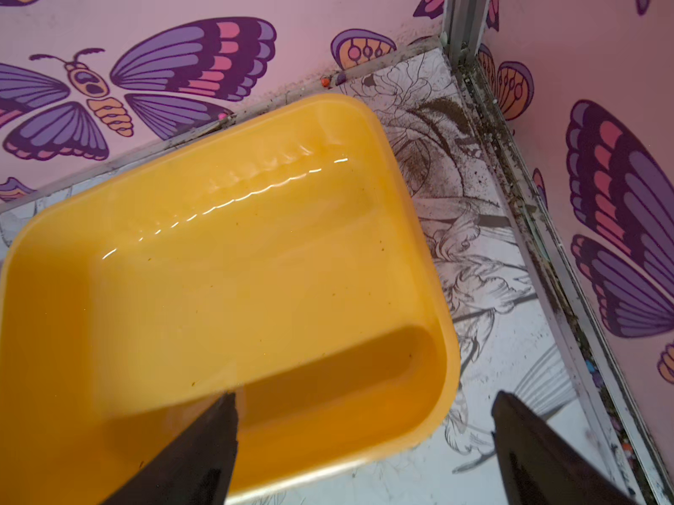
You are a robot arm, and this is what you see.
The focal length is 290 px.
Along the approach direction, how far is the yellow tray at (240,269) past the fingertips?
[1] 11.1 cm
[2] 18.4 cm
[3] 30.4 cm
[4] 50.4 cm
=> [2]
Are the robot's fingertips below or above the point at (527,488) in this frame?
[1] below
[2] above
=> [2]
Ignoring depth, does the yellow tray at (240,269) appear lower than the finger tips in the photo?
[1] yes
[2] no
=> [2]
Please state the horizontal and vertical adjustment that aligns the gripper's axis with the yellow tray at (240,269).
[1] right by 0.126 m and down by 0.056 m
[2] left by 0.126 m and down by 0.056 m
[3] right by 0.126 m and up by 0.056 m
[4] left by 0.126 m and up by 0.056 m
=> [2]
